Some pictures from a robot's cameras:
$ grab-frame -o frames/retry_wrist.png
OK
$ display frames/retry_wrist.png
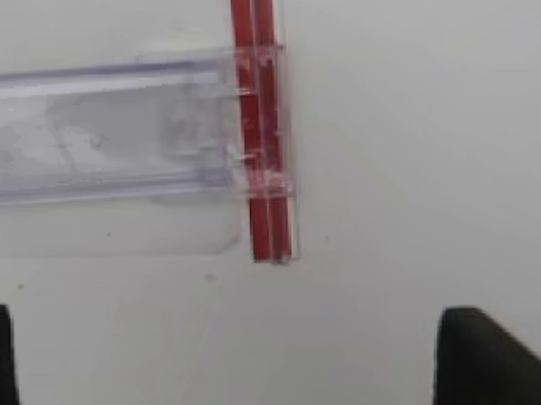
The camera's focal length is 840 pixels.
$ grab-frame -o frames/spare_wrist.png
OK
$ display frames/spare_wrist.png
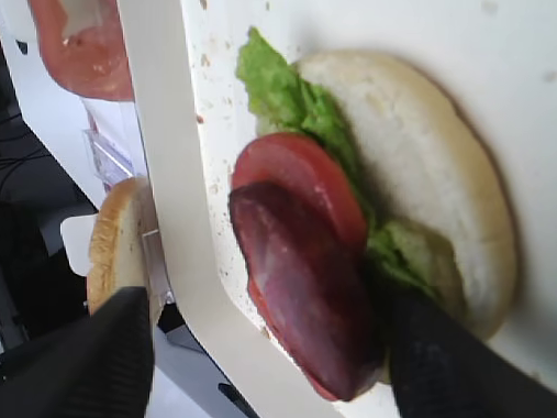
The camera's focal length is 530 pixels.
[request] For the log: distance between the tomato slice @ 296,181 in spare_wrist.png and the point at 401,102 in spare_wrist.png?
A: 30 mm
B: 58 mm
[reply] A
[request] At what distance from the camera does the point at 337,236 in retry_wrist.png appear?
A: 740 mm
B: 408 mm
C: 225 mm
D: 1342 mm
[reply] C
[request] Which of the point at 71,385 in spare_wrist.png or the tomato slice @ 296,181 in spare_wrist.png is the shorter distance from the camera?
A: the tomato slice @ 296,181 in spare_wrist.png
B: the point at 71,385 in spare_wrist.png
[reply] B
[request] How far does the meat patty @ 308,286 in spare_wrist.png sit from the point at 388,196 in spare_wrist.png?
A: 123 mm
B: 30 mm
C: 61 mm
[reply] B
